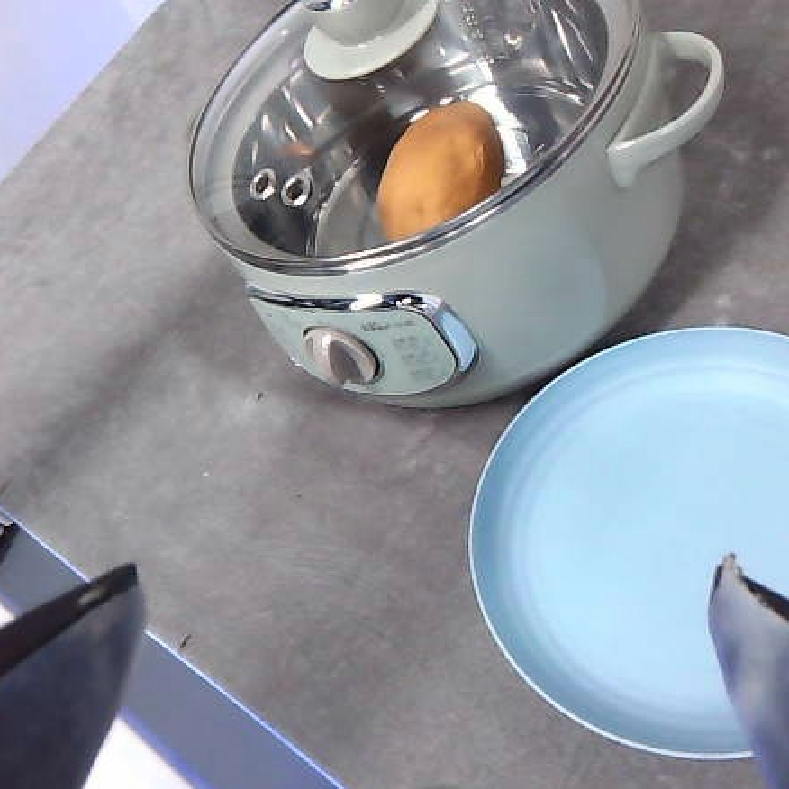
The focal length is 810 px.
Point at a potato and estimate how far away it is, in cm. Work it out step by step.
Pixel: (445, 163)
Endpoints: (378, 193), (497, 137)
Size in pixels = sqrt((497 - 378)^2 + (193 - 137)^2) = 132 px
Actual size: about 7.0 cm
Distance from the camera = focal length * actual size / size in pixels = 810 * 7.0 / 132 = 43.0 cm
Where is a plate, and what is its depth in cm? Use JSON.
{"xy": [687, 449], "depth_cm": 39.2}
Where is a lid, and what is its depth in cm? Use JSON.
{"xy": [294, 143], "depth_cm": 46.4}
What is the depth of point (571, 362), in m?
0.437
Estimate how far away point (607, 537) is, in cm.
38.5
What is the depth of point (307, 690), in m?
0.412
